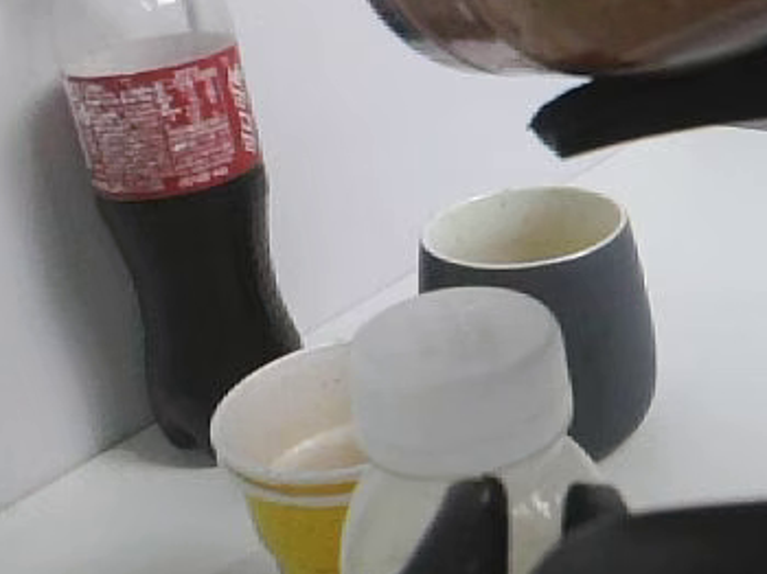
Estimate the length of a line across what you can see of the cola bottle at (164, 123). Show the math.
Real size: about 6.0 cm
Endpoints: (80, 145), (250, 102)
Apparent size = sqrt((250 - 80)^2 + (145 - 102)^2) = 175 px
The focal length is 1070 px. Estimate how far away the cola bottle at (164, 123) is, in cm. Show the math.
Distance from the camera = focal length * real size / apparent size = 1070 * 6.0 / 175 = 36.7 cm
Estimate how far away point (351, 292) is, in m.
0.54
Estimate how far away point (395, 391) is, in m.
0.18
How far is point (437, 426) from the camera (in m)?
0.18
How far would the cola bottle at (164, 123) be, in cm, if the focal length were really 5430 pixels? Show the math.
Distance from the camera = focal length * real size / apparent size = 5430 * 6.0 / 175 = 186.2 cm
